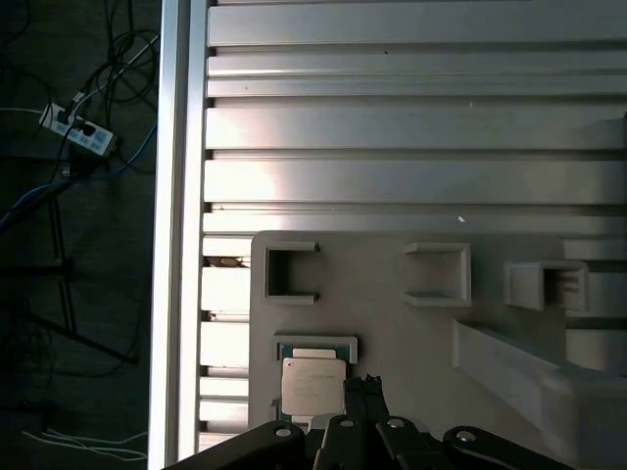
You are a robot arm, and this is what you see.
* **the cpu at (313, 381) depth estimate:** 25.8 centimeters
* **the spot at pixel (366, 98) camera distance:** 28.4 centimeters
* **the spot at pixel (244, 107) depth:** 29.1 centimeters
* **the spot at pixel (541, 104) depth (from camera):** 27.4 centimeters
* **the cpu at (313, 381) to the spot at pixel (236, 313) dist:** 7.5 centimeters
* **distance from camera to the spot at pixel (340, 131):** 28.4 centimeters
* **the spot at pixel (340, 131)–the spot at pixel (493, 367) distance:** 18.4 centimeters
